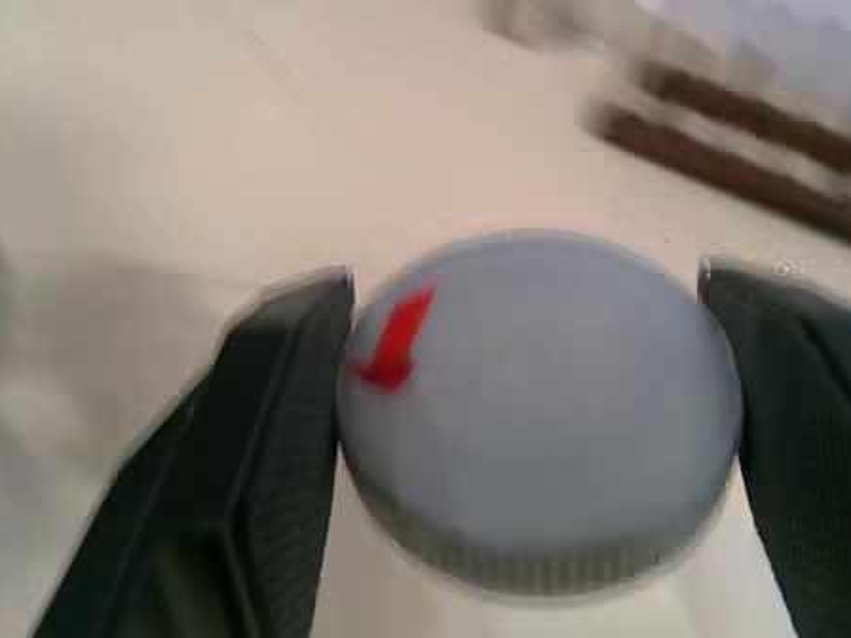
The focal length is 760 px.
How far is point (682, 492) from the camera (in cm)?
7.6
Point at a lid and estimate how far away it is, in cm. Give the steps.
Position in the image: (538, 424)
Edge pixels: (337, 412), (741, 412)
Apparent size = 741 - 337 = 404 px
Actual size ≈ 4.6 cm
Distance from the camera = focal length · actual size / apparent size = 760 · 4.6 / 404 = 8.7 cm
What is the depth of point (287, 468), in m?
0.068
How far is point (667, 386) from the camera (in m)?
0.085
